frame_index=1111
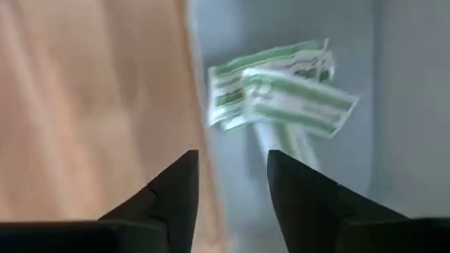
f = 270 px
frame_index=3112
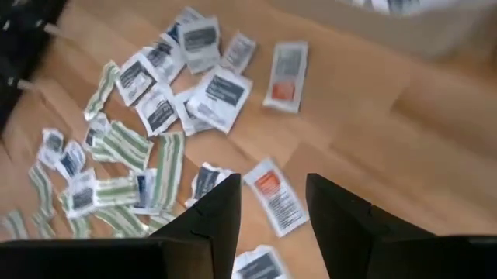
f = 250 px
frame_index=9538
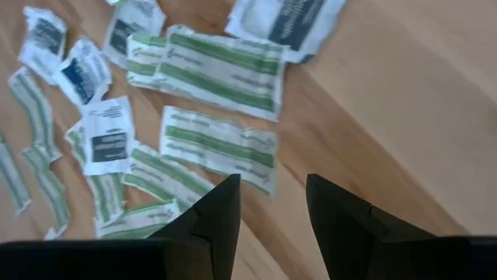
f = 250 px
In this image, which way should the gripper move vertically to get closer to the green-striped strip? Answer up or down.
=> up
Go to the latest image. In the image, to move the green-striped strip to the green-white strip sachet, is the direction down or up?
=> down
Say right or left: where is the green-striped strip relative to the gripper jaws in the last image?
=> left
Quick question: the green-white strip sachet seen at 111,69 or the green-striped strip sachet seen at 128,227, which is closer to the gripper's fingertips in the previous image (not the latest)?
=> the green-striped strip sachet
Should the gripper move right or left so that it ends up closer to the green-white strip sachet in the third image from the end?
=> right
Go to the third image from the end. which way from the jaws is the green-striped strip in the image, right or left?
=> right
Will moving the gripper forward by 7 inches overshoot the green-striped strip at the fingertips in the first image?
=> yep
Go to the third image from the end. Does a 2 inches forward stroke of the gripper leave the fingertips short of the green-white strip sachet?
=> yep
